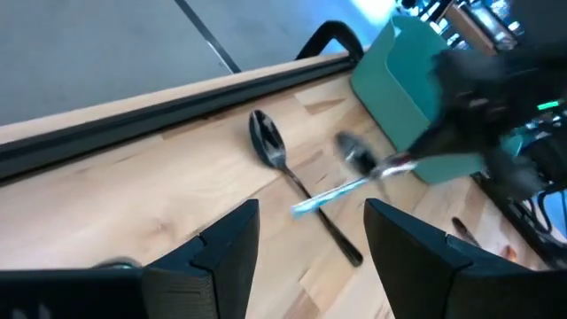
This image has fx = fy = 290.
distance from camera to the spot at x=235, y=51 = 68.1 inches
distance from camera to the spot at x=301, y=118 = 15.4 inches
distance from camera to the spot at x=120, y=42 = 52.1 inches
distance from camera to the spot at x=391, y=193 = 16.2 inches
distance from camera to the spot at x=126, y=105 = 10.1 inches
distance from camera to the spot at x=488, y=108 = 9.8 inches
